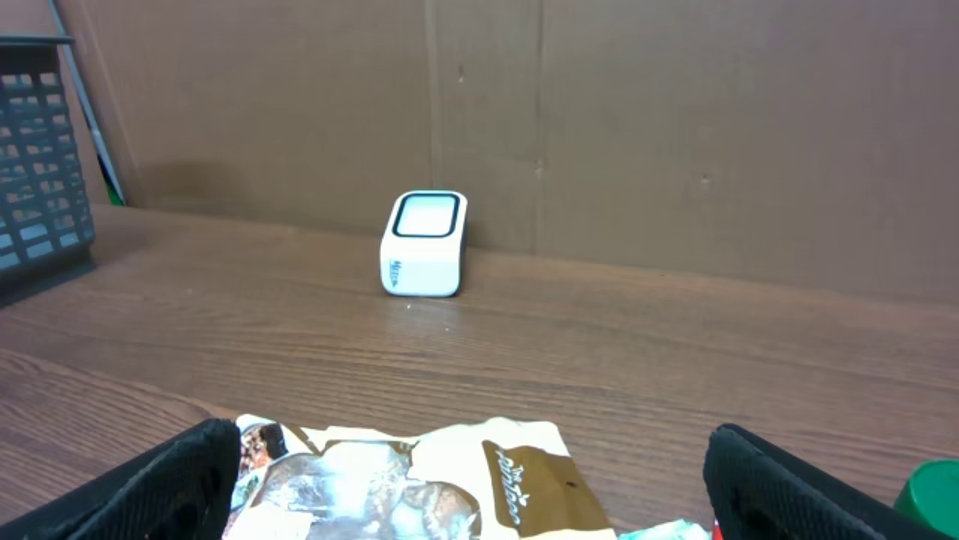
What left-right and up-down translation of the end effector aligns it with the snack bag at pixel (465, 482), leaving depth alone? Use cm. 0.7 cm left and 15.9 cm down
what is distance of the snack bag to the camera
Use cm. 28.1 cm
